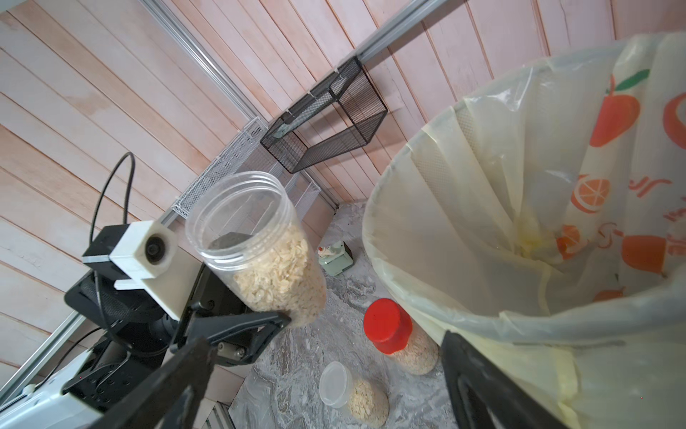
If the end effector travels 9 centimeters straight along where it's pointed, does it stop short of the jar near (282, 264)? (Y/N)
N.
Tell me the gap between the fingertips and the bag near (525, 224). Give it in centimeters.
36.4 centimeters.
how far ahead along the gripper direction is the red lid
Give it in centimeters.
19.1 centimeters.
aligned with the jar near (282, 264) within 2 centimeters? (Y/N)
N.
sideways move needed to align with the red lid, in centimeters?
8.4 centimeters right.
